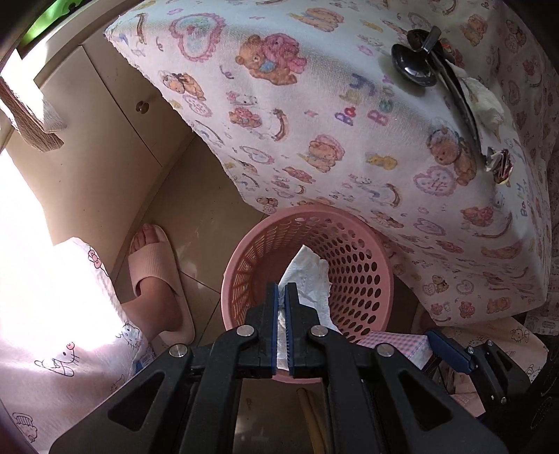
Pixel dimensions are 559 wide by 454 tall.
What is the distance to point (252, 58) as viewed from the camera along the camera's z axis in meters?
0.072

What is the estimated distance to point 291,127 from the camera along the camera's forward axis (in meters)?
0.120

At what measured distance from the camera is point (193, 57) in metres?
0.077

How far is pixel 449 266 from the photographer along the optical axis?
0.230 metres

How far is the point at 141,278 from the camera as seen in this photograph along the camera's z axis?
0.347m

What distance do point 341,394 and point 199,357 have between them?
0.049m

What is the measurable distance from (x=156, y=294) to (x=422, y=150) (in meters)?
0.413

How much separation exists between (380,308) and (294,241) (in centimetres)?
20.3

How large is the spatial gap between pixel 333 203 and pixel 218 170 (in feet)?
1.042

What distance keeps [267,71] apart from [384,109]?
5.5 centimetres

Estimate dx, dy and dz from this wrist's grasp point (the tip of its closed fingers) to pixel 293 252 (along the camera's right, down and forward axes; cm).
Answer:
(3.4, 0.7, 32.8)

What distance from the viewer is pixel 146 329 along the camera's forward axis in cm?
25.9

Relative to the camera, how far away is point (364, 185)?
14.6 centimetres

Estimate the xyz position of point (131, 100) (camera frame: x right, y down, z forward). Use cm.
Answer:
(-20.7, -18.7, 20.8)

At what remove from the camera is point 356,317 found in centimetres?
32.3

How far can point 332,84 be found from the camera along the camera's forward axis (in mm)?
73

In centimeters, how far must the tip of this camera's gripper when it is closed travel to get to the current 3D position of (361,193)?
10.2

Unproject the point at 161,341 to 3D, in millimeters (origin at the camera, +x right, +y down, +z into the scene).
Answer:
(-272, 255, 403)

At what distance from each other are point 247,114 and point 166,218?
15.81 inches

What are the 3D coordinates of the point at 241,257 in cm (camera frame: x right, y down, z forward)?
(-4.4, 3.0, 25.8)

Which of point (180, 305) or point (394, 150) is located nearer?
point (394, 150)

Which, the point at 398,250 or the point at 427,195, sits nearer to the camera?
the point at 427,195

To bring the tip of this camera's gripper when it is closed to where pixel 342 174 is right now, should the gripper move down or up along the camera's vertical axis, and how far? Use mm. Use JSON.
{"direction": "up", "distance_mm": 77}

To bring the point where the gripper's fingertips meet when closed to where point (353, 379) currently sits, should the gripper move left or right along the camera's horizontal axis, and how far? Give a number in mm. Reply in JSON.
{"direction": "right", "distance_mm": 22}

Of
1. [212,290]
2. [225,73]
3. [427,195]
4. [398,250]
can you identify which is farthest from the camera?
[212,290]

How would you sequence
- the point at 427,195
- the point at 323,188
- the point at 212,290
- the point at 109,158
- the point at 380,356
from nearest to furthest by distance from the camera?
the point at 380,356, the point at 427,195, the point at 323,188, the point at 109,158, the point at 212,290

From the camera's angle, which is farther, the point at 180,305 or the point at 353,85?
the point at 180,305
